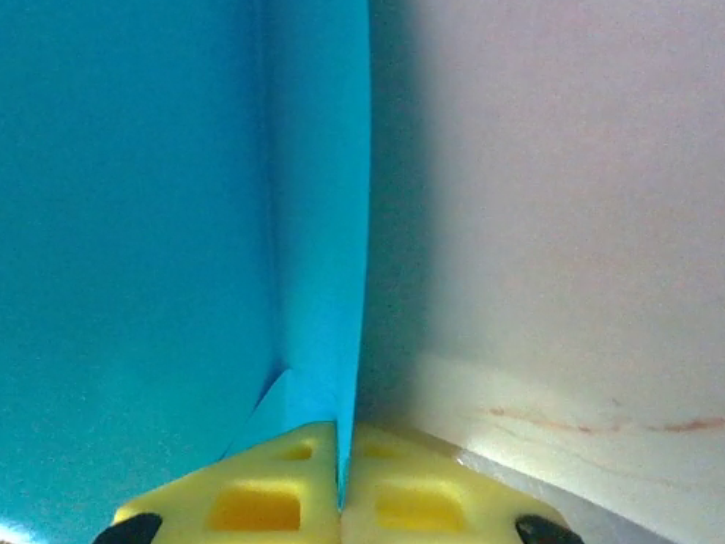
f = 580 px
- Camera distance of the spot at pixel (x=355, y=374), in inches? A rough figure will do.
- 3 inches
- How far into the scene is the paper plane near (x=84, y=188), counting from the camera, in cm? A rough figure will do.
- 8 centimetres
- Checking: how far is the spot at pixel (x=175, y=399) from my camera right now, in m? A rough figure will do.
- 0.10 metres
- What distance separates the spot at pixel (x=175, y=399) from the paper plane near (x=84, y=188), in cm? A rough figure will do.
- 4 centimetres
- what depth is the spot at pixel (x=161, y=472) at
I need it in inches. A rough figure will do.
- 4 inches
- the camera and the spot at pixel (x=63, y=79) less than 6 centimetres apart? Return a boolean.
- false
